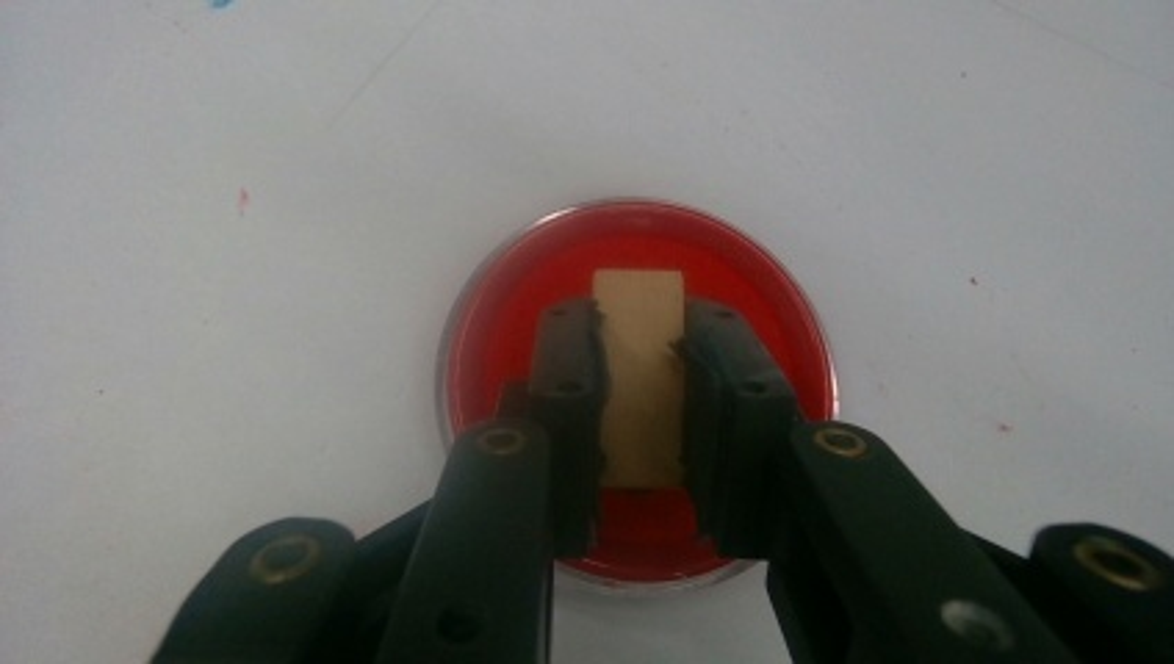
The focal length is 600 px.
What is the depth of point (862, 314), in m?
0.142
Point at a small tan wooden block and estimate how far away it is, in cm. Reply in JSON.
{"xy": [638, 294], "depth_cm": 9.7}
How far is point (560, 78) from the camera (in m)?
0.154
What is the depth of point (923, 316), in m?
0.143
